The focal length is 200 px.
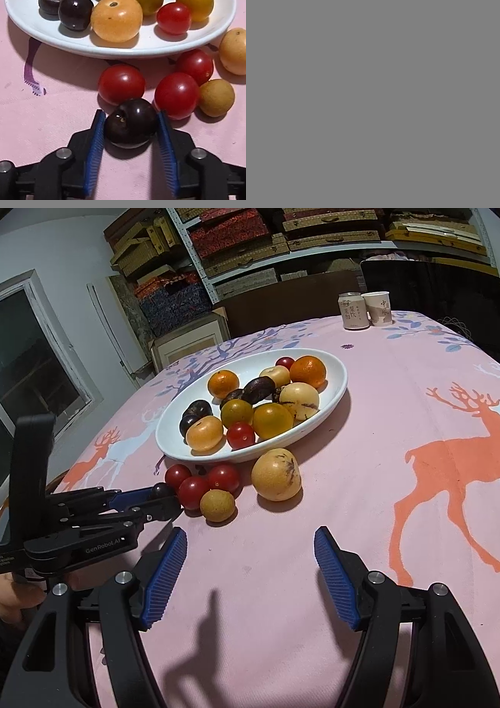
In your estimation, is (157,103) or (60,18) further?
(60,18)

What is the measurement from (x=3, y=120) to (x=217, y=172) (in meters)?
0.140

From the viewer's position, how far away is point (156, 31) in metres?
0.171

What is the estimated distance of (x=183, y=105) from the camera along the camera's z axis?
123mm

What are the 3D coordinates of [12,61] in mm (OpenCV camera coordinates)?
(-98, -30, 157)

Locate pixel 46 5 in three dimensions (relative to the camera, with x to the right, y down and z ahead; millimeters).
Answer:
(-72, -84, 161)

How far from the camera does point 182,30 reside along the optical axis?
6.12 inches

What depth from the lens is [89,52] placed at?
123 mm

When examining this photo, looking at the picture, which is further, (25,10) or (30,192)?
(25,10)

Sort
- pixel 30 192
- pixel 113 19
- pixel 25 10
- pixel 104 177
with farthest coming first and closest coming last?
pixel 25 10
pixel 113 19
pixel 104 177
pixel 30 192

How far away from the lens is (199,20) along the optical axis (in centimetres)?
16.9

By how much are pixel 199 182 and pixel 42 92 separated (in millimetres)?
124

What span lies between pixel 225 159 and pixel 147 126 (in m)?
0.067

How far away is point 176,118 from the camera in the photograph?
0.424 feet

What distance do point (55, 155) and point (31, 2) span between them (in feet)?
0.556

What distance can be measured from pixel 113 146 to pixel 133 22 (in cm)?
9.2

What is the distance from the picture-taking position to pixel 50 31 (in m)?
0.159

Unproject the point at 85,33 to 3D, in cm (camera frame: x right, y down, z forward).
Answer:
(-3.3, -5.7, 16.5)

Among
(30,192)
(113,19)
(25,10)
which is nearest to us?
(30,192)

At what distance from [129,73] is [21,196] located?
9.5cm

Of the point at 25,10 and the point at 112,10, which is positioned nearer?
the point at 112,10

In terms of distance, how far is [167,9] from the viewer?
0.488 feet

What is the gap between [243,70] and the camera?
0.473 feet
